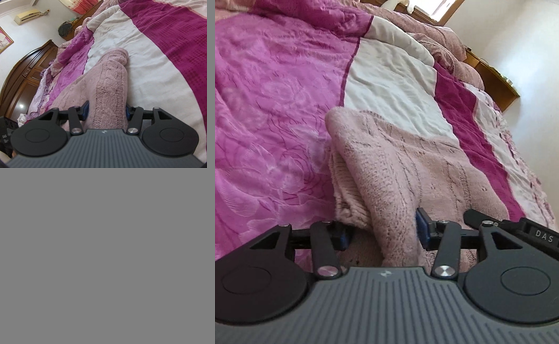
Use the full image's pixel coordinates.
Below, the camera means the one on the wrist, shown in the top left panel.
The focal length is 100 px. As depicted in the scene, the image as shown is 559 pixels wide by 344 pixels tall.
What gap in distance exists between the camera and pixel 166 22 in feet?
0.625

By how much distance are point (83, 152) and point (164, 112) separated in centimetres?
7.7

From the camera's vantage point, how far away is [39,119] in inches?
2.50

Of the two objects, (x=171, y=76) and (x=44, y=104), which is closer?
(x=171, y=76)

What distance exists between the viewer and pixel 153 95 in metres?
0.135

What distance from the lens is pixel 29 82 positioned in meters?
1.083

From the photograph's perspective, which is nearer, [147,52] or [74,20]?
[147,52]

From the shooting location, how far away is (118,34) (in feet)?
1.197

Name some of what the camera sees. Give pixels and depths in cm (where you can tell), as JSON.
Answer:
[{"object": "dark wooden wardrobe", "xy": [26, 72], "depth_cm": 116.0}, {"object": "air conditioner", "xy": [28, 15]}]

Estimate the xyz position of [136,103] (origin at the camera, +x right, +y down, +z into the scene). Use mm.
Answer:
(51, 39, 148)

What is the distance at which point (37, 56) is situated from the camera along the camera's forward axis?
57.14 inches

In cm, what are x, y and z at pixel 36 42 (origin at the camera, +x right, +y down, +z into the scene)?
(-146.2, -80.3, 155.9)

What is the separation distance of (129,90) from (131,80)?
0.023 m

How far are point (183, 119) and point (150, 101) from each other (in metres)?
0.060

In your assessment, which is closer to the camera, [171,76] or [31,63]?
[171,76]

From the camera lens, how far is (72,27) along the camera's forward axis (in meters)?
2.118

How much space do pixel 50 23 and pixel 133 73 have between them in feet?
9.820

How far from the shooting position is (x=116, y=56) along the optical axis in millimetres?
185
